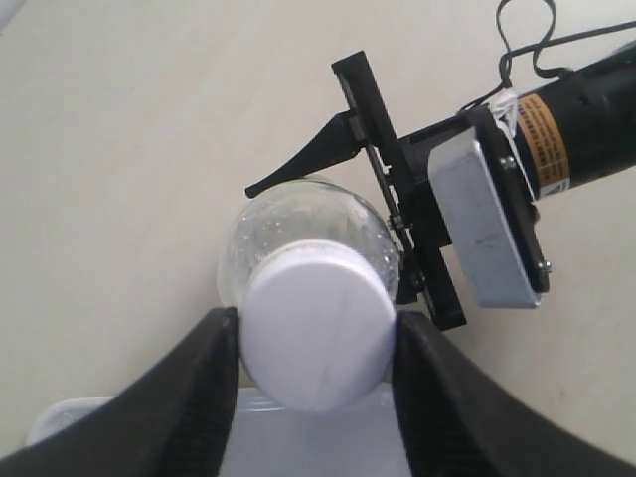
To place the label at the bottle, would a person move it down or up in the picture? Down
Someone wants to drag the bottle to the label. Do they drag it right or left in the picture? Right
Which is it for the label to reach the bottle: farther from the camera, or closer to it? Closer
